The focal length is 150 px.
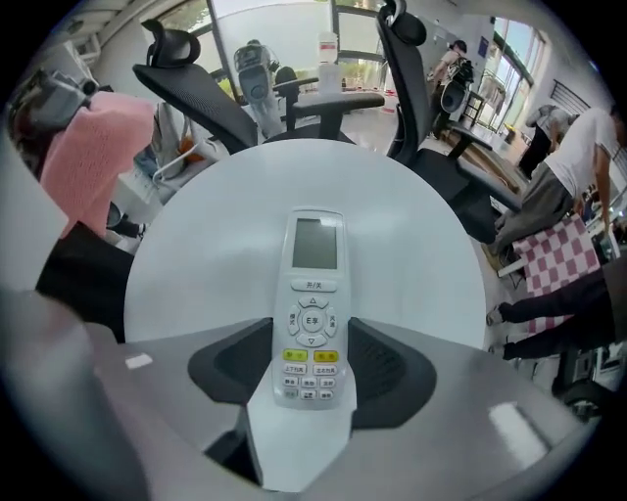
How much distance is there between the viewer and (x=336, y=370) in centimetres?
8.5

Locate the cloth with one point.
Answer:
(89, 158)

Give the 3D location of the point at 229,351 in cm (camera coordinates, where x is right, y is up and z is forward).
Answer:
(-4.2, -5.4, 6.0)

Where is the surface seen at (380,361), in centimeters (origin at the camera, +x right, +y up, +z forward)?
(3.8, -6.4, 6.5)

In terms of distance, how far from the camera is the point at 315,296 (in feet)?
0.34

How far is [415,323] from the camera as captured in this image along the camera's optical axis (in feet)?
0.41

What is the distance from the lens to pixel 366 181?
19.7cm

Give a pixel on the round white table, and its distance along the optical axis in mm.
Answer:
(411, 255), 147 mm

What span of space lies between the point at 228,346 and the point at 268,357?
0.154 ft

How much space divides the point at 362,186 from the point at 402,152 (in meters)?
0.43

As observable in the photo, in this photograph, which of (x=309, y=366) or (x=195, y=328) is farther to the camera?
(x=195, y=328)

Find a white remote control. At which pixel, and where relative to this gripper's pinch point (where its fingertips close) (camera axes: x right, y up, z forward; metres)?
(312, 312), offset (0.007, 0.006, -0.007)

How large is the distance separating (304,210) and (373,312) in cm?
11.9

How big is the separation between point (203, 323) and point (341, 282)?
16.7cm

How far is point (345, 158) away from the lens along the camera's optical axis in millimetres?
222

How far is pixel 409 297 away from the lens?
0.13 metres

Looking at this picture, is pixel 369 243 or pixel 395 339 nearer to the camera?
pixel 395 339

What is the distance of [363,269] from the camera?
149mm

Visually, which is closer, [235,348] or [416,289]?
[235,348]

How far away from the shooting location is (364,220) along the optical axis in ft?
0.56
